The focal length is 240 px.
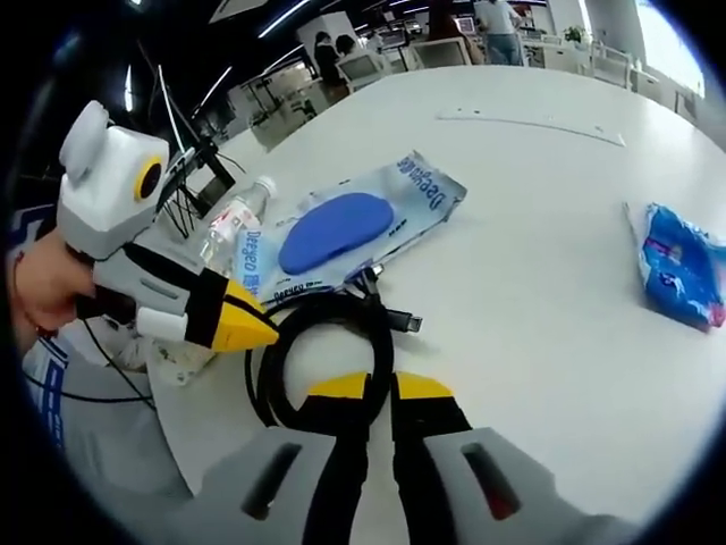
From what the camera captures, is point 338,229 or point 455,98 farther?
point 455,98

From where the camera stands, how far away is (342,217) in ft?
0.69

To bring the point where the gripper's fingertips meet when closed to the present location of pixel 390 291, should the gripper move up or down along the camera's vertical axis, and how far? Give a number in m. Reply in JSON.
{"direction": "up", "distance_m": 0.038}

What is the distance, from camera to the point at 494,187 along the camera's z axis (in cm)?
18.3

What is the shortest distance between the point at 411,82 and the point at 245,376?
2.574 feet

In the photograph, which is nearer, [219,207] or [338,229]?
[338,229]

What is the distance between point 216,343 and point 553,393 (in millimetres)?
187

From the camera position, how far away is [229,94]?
3.29 metres

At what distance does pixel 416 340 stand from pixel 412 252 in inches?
2.59

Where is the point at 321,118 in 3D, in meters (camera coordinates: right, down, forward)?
(-0.150, -0.415, 0.574)

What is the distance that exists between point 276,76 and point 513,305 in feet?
17.74

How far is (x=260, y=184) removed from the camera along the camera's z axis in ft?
0.94

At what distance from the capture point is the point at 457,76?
48.8 cm

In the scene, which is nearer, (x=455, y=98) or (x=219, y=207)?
(x=455, y=98)

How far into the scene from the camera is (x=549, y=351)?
0.10 meters

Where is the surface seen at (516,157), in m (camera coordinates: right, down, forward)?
(0.147, -0.112, 0.198)

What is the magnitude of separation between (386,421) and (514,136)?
1.020 ft

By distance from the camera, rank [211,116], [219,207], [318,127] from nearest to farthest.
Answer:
1. [219,207]
2. [318,127]
3. [211,116]

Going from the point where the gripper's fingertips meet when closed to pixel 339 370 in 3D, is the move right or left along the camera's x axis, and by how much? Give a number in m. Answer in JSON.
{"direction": "left", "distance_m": 0.033}

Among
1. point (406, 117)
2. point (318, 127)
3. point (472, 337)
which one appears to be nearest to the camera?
point (472, 337)

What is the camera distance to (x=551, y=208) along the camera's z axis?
14.8cm

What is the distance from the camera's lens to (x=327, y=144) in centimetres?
38.9

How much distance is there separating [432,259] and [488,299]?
1.92 inches

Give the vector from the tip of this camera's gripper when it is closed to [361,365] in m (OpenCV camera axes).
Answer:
(-0.019, 0.004, 0.007)

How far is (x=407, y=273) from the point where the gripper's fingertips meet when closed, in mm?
63

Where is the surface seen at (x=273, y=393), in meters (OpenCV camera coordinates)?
(-0.067, 0.085, 0.134)

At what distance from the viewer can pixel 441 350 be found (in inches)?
4.87
